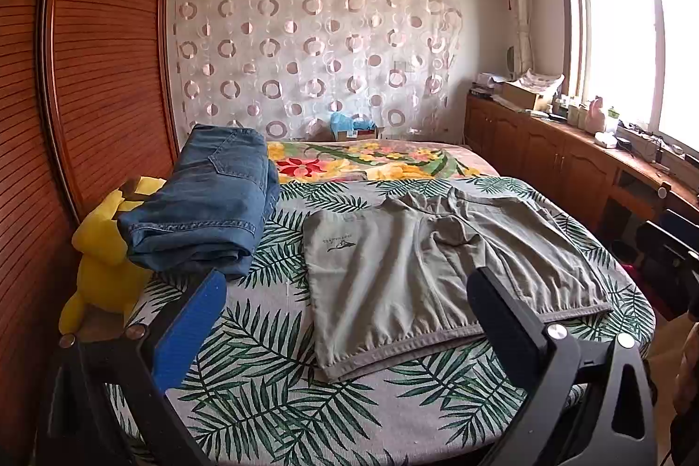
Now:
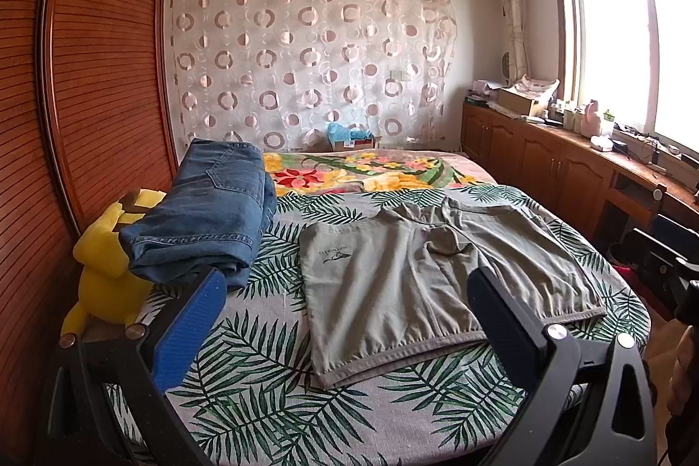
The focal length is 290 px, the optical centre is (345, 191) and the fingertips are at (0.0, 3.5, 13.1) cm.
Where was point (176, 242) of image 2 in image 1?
[176, 228]
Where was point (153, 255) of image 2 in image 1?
[152, 242]
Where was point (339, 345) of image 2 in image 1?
[345, 336]
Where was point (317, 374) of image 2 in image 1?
[321, 367]
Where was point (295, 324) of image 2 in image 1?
[298, 314]
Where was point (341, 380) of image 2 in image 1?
[346, 373]
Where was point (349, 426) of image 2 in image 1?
[354, 422]
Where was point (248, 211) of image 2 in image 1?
[251, 197]
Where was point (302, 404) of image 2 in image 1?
[305, 398]
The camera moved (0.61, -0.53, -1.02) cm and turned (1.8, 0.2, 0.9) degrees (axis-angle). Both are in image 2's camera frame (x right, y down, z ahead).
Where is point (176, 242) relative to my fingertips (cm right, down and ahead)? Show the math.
In image 1: (176, 228)
Lens distortion: too large to triangulate
Estimated depth ≈ 29.5 cm
Right of the camera ≈ -19.9 cm
Down from the camera ≈ 5.9 cm
From the fingertips = (right, down, depth) − fingertips = (-19.9, 5.9, 29.5) − (0.0, 3.5, 13.1) = (-19.9, 2.4, 16.4) cm
Between the fingers? no
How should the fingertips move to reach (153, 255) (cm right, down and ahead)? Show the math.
In image 1: (152, 242)
Lens distortion: too large to triangulate
Estimated depth ≈ 27.5 cm
Right of the camera ≈ -22.2 cm
Down from the camera ≈ 7.4 cm
From the fingertips = (right, down, depth) − fingertips = (-22.2, 7.4, 27.5) − (0.0, 3.5, 13.1) = (-22.2, 3.9, 14.4) cm
Between the fingers? no
